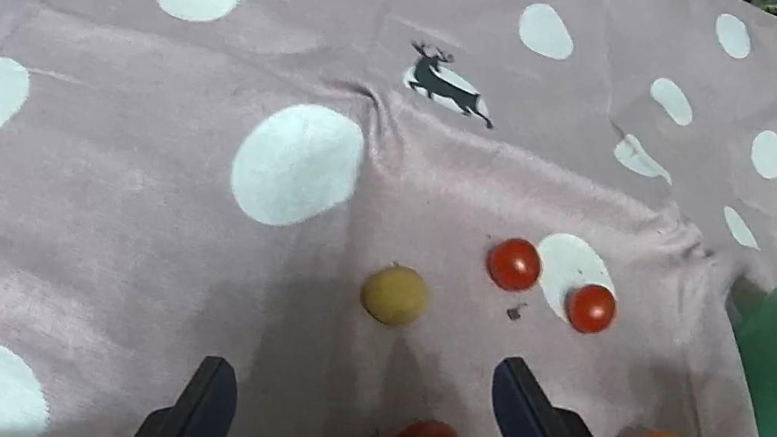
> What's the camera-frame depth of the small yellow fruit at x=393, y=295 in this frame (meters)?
0.197 meters
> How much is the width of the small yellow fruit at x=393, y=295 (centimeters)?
2.7 centimeters
